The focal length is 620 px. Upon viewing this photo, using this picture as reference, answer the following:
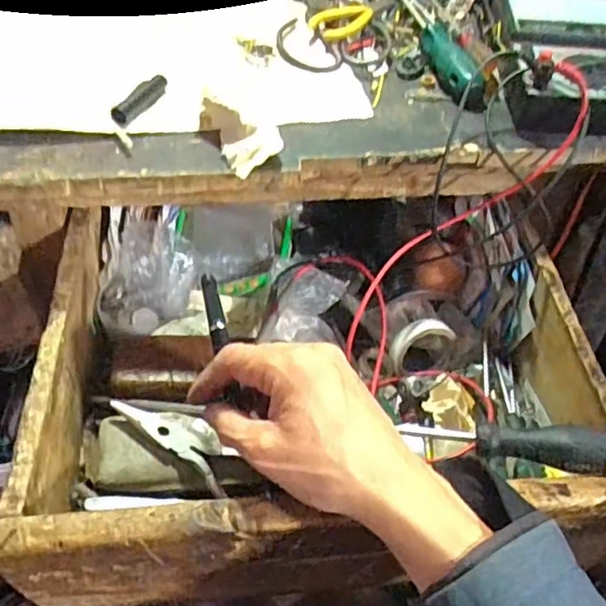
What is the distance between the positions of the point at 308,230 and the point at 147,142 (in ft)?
0.68

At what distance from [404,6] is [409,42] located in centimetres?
5.1

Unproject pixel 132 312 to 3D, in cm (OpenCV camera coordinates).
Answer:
(-14.1, 0.8, 51.1)

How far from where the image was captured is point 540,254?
1.639 feet

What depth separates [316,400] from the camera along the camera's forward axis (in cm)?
33.3

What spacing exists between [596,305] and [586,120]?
0.24m

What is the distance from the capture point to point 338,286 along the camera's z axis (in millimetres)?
571

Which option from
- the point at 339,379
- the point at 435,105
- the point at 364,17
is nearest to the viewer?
the point at 339,379

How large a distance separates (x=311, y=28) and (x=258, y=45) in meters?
0.06

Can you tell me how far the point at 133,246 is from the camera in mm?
527

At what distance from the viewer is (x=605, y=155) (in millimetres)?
481

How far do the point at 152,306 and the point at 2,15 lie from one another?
0.32 metres

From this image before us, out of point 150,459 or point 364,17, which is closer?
point 150,459

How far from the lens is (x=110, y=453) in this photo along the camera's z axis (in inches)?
17.41

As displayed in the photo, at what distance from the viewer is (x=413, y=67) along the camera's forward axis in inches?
21.06

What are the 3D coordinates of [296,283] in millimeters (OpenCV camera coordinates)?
(-6, -17, 547)

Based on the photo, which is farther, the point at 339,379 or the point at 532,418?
the point at 532,418

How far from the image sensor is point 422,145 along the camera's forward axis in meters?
0.46

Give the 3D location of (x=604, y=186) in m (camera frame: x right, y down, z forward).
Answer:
(0.264, -0.102, 0.533)

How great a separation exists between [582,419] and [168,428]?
0.30m

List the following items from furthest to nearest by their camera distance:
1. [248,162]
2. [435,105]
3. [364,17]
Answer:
[364,17] > [435,105] > [248,162]

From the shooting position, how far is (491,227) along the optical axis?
0.54 m

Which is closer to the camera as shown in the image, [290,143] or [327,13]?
[290,143]
